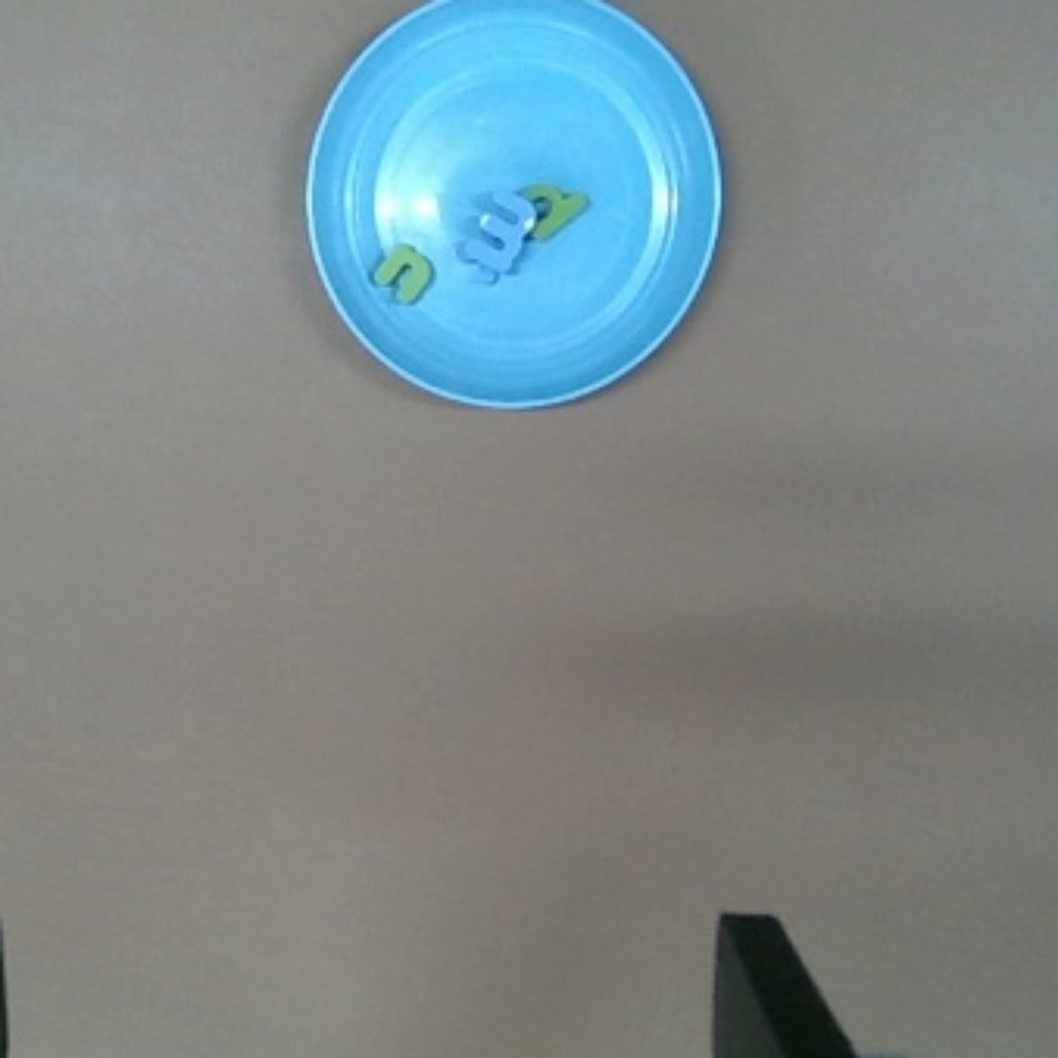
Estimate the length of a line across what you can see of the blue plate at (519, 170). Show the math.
Real size ~ 20.0 cm
Edge pixels: (307, 196), (719, 196)
Size in the image = 719 - 307 = 412 px
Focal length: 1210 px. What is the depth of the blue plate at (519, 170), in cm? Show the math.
Distance from the camera = focal length * real size / size in the image = 1210 * 20.0 / 412 = 58.7 cm
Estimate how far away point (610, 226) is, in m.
0.603
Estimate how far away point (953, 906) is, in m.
0.666
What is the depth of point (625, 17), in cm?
56.4
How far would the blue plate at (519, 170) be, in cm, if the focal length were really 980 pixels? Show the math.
Distance from the camera = focal length * real size / size in the image = 980 * 20.0 / 412 = 47.6 cm
